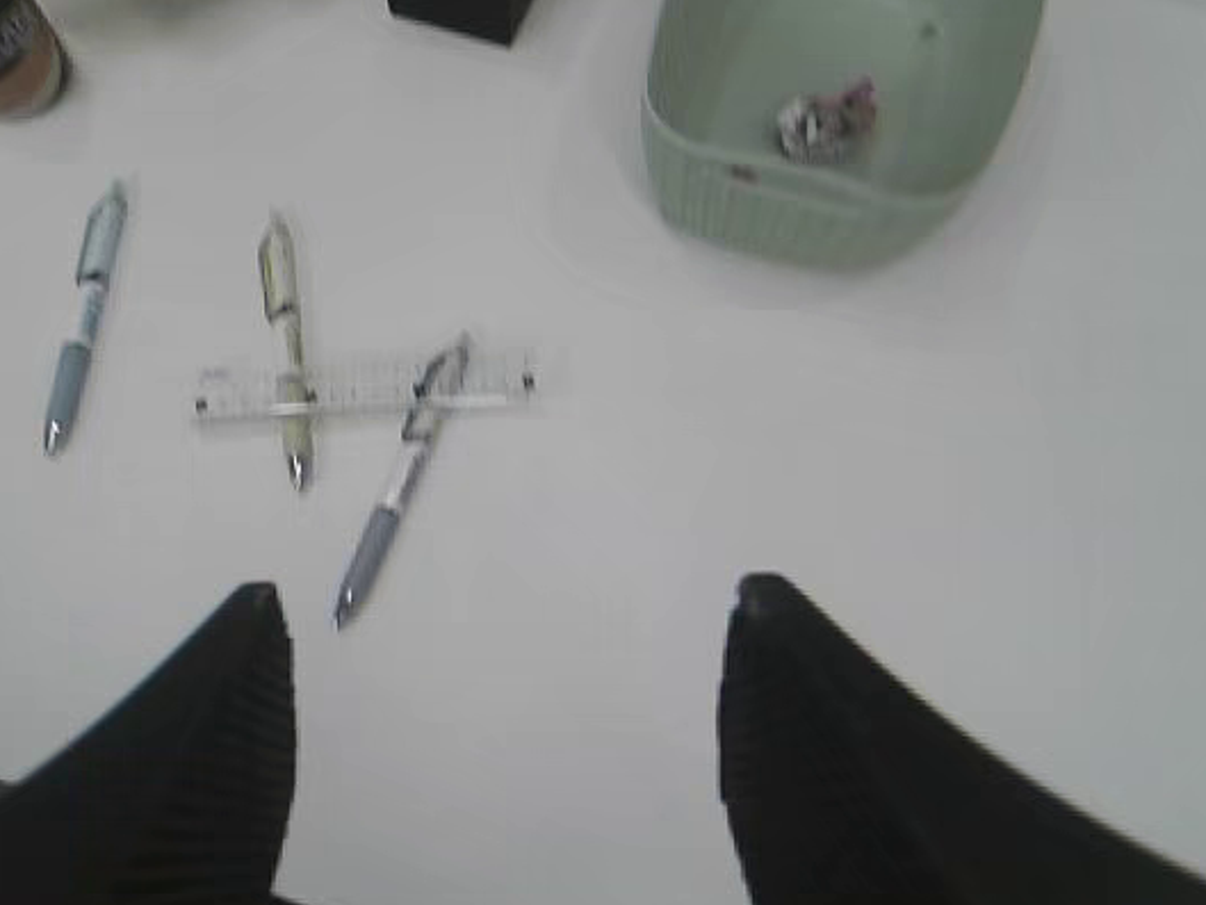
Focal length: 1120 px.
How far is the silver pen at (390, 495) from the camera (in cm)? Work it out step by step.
Physical size ≈ 13.8 cm
Edge pixels: (335, 620), (459, 341)
Apparent size = √((459 − 335)² + (620 − 341)²) = 305 px
Distance = focal length × physical size ÷ apparent size = 1120 × 13.8 ÷ 305 = 50.7 cm
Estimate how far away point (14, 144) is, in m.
0.59
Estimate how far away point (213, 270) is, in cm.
55.3
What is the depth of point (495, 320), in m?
0.54
